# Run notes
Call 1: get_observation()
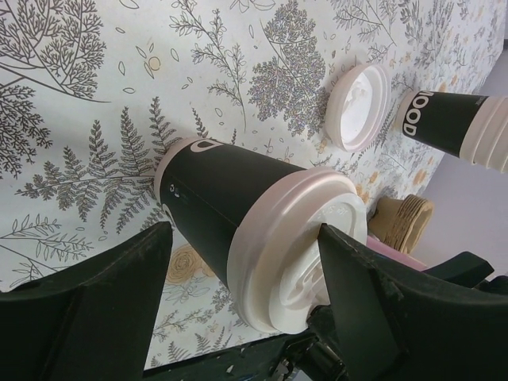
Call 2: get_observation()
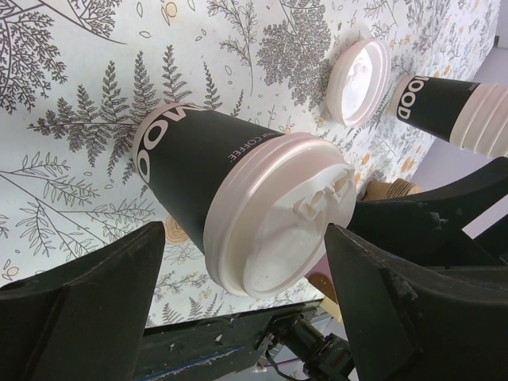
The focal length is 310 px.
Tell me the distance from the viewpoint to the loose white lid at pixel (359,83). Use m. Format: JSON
{"estimate_m": 0.343}
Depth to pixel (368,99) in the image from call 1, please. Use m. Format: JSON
{"estimate_m": 0.345}
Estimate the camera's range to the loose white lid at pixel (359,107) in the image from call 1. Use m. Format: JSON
{"estimate_m": 0.336}
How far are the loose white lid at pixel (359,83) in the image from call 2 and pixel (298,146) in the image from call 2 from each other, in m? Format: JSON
{"estimate_m": 0.256}
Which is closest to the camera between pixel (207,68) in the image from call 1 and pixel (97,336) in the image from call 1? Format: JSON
{"estimate": "pixel (97,336) in the image from call 1"}
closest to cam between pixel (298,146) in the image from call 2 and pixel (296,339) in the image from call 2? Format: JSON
{"estimate": "pixel (298,146) in the image from call 2"}
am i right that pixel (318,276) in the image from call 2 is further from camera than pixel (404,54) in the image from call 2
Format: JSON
{"estimate": false}
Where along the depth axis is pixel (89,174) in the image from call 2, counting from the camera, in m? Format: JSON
{"estimate_m": 0.188}
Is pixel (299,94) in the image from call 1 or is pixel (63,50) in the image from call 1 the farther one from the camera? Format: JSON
{"estimate": "pixel (299,94) in the image from call 1"}
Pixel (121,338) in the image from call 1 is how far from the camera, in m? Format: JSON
{"estimate_m": 0.092}
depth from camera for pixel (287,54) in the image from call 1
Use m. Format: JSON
{"estimate_m": 0.247}
